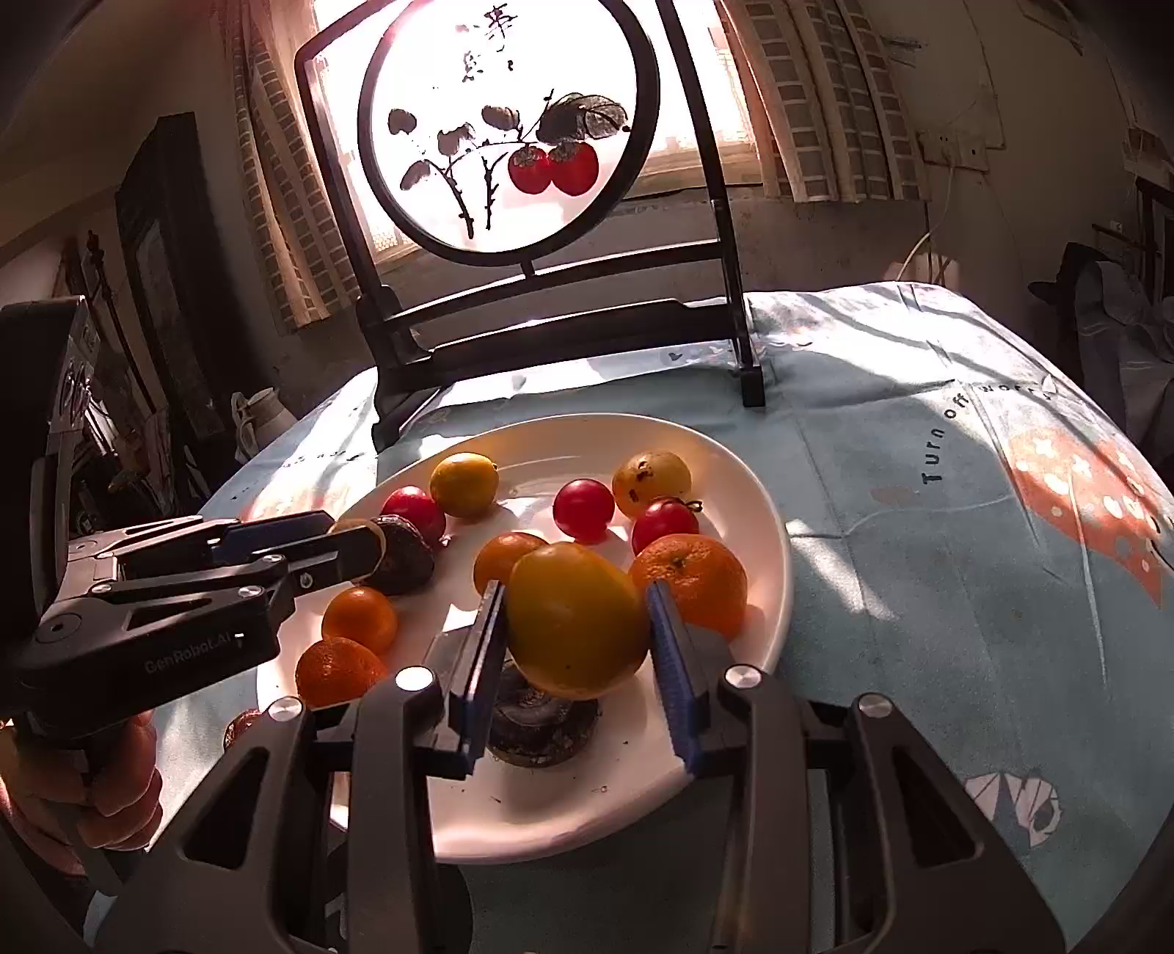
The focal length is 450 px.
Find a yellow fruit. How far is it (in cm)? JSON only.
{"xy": [462, 485], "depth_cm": 25.8}
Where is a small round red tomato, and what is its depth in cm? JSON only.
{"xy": [585, 505], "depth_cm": 22.2}
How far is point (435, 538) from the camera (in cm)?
24.8
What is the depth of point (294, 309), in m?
0.895
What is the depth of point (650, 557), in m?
0.159
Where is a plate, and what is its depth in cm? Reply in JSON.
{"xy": [507, 813], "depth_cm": 11.9}
